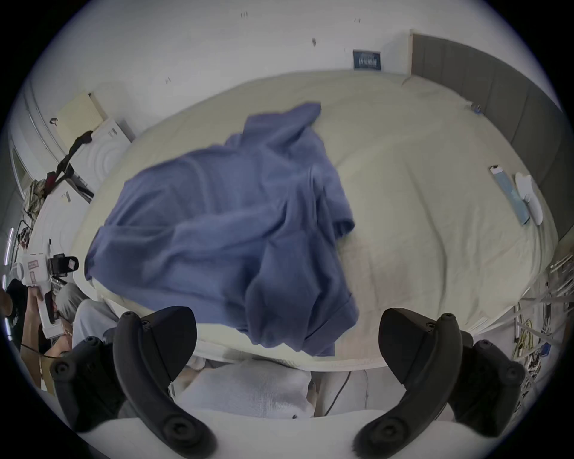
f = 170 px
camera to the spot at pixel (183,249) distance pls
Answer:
8.5 inches
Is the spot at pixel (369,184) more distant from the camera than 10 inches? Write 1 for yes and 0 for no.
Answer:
0
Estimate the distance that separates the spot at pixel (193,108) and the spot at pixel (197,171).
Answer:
29.3 inches
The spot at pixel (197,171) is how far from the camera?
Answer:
11.7 inches
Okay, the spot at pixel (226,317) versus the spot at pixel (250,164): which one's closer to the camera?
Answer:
the spot at pixel (226,317)
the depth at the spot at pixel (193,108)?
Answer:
26.7 inches
